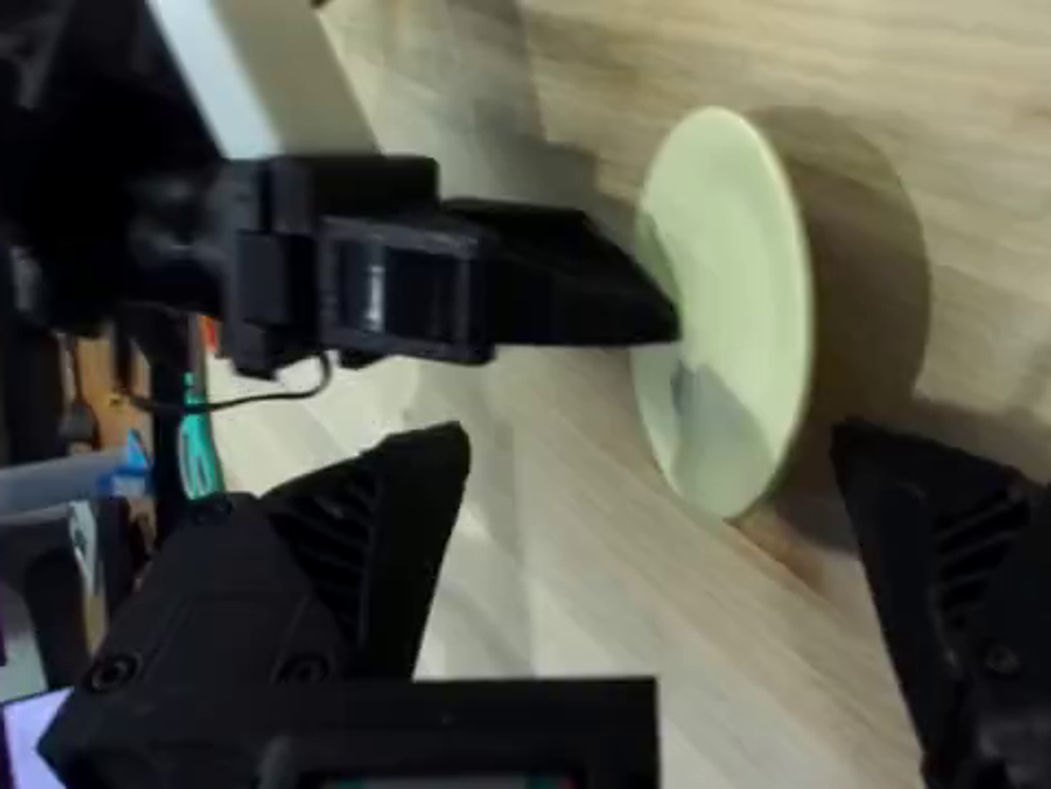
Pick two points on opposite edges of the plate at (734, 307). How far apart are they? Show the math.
Physical size ≈ 11.0 cm
Opposite edges: (715, 515), (733, 112)
Size in the image = sqrt((733 - 715)^2 + (515 - 112)^2) = 403 px
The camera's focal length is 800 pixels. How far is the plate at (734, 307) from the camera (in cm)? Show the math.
Distance from the camera = focal length * physical size / size in the image = 800 * 11.0 / 403 = 21.8 cm
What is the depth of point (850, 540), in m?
0.233
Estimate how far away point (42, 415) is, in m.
1.930
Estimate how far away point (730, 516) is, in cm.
22.2
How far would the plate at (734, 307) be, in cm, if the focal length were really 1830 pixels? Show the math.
Distance from the camera = focal length * physical size / size in the image = 1830 * 11.0 / 403 = 50.0 cm
